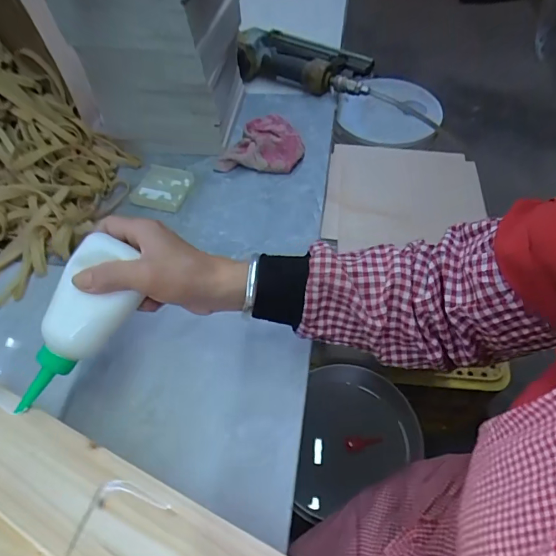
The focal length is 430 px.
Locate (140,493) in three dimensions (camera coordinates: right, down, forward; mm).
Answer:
(-97, 151, 300)

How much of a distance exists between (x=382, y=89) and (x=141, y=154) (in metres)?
0.761

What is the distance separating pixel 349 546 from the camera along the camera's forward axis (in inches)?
17.63

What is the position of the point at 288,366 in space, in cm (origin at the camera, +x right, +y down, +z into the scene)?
(1.1, 9.1, 43.9)

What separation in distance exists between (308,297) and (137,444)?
0.218 meters

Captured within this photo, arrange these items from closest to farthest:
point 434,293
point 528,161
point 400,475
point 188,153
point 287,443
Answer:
point 434,293, point 287,443, point 400,475, point 188,153, point 528,161

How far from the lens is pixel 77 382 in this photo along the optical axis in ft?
1.409

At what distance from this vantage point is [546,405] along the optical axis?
8.13 inches

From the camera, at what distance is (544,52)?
2.035 m

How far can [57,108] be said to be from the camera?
610 mm

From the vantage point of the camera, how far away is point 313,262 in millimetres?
358

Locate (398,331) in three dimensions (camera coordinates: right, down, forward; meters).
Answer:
(0.103, 0.046, 0.364)

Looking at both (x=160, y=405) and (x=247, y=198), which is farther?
(x=247, y=198)

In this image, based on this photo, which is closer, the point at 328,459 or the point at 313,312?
the point at 313,312

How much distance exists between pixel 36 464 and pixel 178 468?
12.1 cm

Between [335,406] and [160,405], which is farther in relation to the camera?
[335,406]

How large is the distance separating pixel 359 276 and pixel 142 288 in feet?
0.587

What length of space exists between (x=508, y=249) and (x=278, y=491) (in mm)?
275

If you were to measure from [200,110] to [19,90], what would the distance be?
24.5 cm

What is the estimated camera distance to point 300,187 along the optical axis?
1.963ft

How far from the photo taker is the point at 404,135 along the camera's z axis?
128.2 cm

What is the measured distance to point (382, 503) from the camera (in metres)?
0.465

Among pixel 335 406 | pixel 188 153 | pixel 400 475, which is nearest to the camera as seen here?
pixel 400 475
